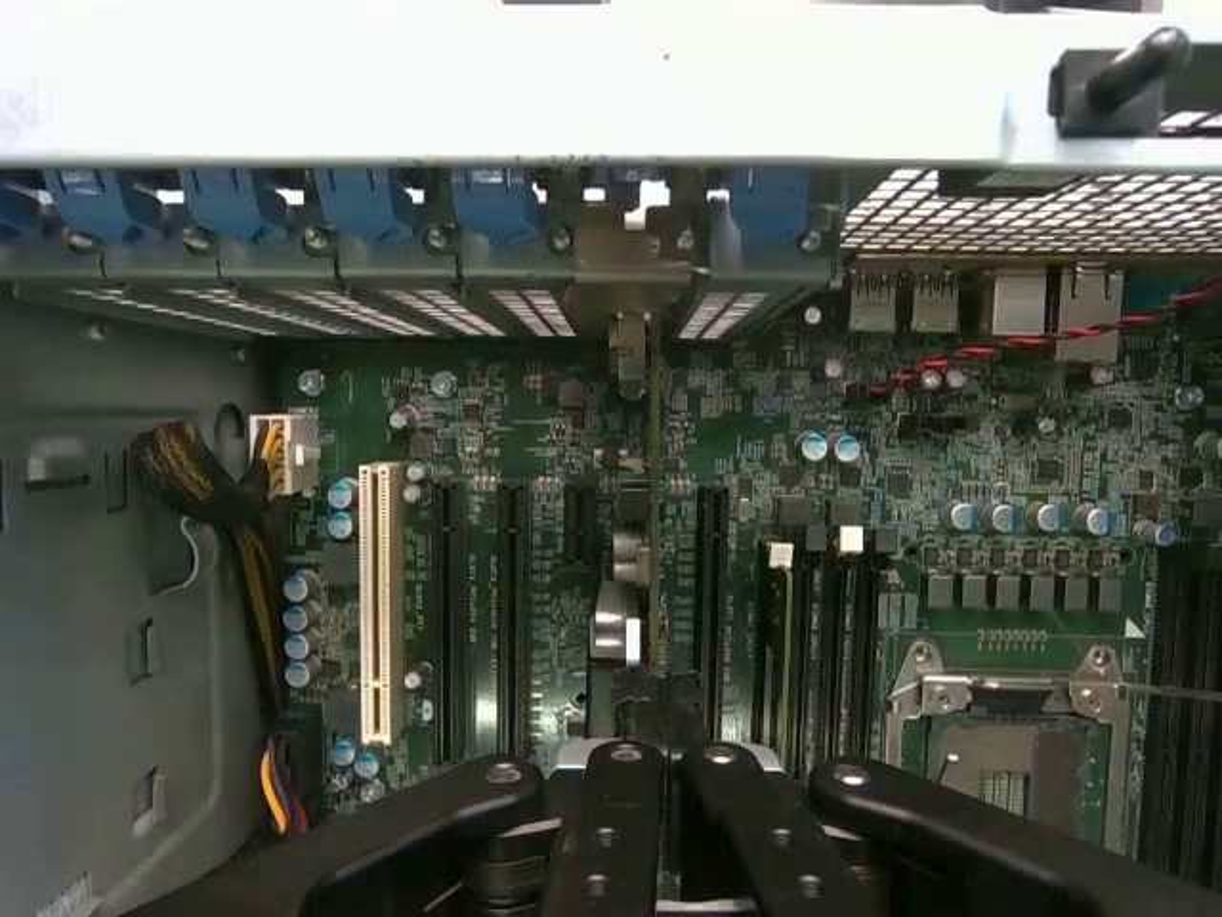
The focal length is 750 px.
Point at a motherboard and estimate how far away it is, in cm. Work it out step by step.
Location: (799, 545)
Edges: (288, 536), (1160, 580)
Apparent size = √((1160 − 288)² + (580 − 536)²) = 873 px
Actual size ≈ 27.4 cm
Depth = focal length × actual size ÷ apparent size = 750 × 27.4 ÷ 873 = 23.5 cm
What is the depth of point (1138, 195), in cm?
14.0
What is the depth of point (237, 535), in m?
0.213
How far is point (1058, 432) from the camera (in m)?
0.229
